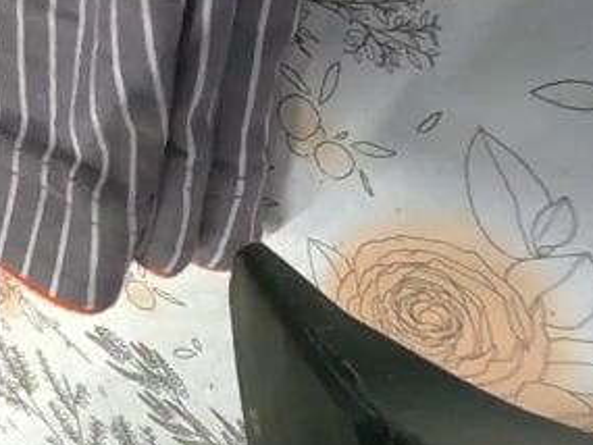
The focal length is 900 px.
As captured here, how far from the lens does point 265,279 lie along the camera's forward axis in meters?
0.125

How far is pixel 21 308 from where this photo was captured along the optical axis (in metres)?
0.260

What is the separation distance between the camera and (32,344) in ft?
0.878

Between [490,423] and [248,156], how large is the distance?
0.096 m

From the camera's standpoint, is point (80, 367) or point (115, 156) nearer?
point (115, 156)

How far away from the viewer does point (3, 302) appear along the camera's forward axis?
0.263 m

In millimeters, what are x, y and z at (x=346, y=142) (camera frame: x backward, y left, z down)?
(-173, -9, -15)

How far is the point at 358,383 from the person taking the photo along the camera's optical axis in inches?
3.55

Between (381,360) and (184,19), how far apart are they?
2.80 inches

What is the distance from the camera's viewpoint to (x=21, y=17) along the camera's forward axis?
0.155 m

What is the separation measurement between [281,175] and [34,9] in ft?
0.197

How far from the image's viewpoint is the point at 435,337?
18.9cm

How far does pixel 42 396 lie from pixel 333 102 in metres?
0.163

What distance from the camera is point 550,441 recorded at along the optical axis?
2.86 inches

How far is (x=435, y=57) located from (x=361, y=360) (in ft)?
0.240

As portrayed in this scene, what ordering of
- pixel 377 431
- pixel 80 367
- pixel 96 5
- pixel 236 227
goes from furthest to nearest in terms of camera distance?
pixel 80 367, pixel 236 227, pixel 96 5, pixel 377 431

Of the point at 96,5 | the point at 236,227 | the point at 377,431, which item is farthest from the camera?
the point at 236,227

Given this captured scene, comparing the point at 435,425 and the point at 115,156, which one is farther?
the point at 115,156

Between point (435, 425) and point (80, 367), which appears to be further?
point (80, 367)

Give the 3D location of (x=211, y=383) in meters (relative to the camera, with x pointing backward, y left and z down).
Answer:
(-0.234, 0.023, 0.041)

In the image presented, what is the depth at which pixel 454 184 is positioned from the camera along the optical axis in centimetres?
16.7

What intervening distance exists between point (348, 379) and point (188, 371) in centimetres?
15.0

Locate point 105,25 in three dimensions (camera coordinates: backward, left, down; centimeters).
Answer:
(-14.3, 3.1, -3.2)
